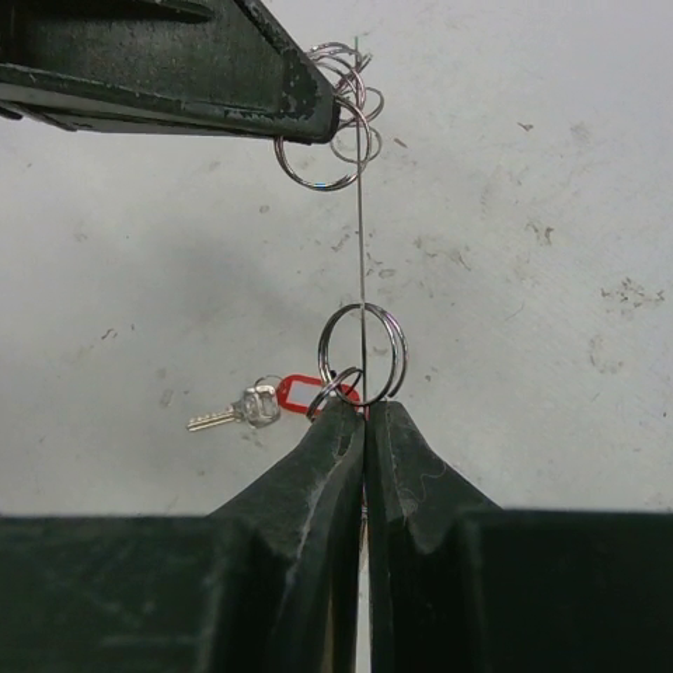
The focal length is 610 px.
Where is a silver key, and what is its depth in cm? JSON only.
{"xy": [255, 410], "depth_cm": 35.0}
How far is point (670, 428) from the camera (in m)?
0.33
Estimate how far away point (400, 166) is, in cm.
43.1
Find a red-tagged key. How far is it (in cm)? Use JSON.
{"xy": [300, 386], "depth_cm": 35.5}
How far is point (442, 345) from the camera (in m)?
0.36
